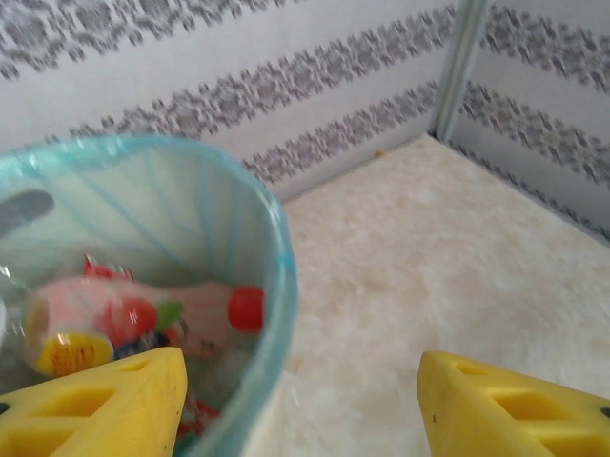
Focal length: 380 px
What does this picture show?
A gripper with yellow fingers is next to a lined trash bin holding a pink bottle with a red cap and other bits of rubbish, on a beige surface in front of patterned walls.
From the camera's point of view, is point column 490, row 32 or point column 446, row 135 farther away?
Point column 446, row 135.
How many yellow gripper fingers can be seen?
There are two yellow gripper fingers.
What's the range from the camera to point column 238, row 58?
~46.7 cm.
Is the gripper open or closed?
The gripper is open.
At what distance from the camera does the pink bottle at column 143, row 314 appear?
~26.6 cm.
